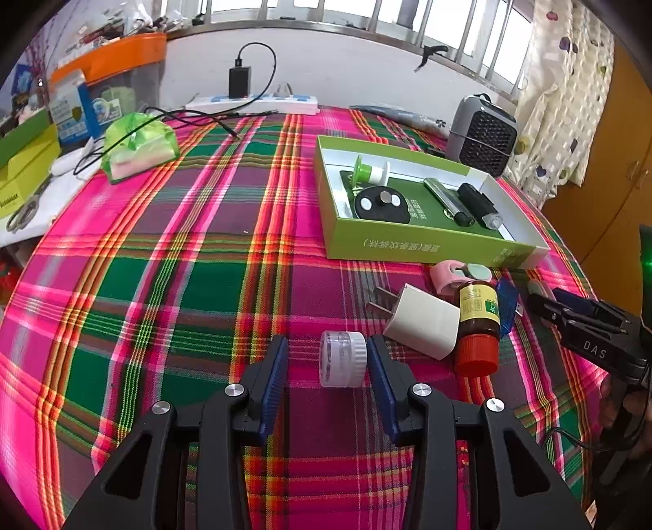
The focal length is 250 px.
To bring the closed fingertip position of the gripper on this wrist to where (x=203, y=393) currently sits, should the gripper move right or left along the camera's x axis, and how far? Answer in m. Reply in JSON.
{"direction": "left", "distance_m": 0.060}

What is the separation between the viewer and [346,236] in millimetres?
152

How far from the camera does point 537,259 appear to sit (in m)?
0.195

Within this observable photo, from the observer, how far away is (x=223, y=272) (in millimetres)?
150

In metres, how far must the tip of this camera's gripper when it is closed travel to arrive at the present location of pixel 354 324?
0.022

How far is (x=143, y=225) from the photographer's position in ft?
0.542

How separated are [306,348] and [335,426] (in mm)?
44

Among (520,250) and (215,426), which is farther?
(520,250)

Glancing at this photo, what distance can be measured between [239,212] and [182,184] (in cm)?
8.3

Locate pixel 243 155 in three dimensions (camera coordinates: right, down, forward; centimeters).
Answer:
(-9.1, -13.6, 24.8)

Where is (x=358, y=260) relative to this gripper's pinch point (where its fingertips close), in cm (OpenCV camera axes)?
(2.3, -4.6, 4.0)

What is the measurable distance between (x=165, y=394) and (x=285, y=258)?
0.364 feet

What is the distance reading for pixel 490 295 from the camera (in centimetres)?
13.0

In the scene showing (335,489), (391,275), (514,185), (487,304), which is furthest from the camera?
(514,185)

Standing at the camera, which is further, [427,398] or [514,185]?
[514,185]

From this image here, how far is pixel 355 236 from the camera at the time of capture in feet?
0.499

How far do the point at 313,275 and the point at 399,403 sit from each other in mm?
102

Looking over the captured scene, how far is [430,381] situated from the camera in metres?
0.125

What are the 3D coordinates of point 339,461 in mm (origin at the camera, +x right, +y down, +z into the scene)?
(7, 85, 94)

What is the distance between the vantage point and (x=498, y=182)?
1.221 ft

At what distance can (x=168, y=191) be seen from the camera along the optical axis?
197 mm

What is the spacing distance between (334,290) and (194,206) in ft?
0.452

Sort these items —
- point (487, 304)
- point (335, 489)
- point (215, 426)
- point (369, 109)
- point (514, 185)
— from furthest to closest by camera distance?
1. point (369, 109)
2. point (514, 185)
3. point (487, 304)
4. point (335, 489)
5. point (215, 426)

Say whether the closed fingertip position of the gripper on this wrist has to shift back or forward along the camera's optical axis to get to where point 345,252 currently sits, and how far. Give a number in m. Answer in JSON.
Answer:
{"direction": "forward", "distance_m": 0.033}

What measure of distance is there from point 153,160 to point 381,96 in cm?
59.8

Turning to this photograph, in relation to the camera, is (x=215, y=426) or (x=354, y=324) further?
(x=354, y=324)

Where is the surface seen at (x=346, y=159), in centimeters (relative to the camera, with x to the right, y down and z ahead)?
(2.4, -12.8, 25.1)
